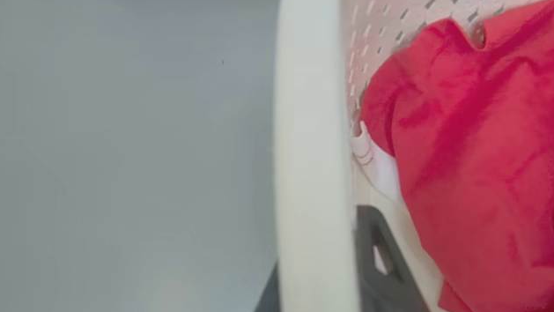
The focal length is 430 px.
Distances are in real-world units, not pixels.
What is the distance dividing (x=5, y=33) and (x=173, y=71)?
0.09 m

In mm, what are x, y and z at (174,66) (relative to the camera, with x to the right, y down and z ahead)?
(-54, -48, 242)

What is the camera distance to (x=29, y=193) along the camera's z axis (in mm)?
242

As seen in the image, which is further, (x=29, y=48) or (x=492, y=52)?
(x=29, y=48)

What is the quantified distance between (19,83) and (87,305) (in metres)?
0.12

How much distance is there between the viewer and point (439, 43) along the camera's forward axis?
7.48 inches

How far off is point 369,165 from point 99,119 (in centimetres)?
14.3

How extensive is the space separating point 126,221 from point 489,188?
181 millimetres

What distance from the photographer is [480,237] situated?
18.0 centimetres

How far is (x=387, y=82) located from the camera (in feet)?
0.64

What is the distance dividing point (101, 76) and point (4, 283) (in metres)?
0.12

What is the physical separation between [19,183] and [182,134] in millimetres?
86

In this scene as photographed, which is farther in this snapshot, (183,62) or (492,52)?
(183,62)

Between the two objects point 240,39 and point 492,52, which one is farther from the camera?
point 240,39

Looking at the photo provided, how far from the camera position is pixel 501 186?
0.591ft

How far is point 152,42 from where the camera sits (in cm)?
24.4

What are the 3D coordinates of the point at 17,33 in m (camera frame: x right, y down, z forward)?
(-0.137, -0.065, 0.250)

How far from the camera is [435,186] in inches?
7.54

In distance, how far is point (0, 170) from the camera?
0.24 m

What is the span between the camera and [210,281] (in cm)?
23.0

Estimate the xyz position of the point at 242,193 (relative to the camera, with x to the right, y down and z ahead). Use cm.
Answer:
(-1.8, 2.0, 23.3)
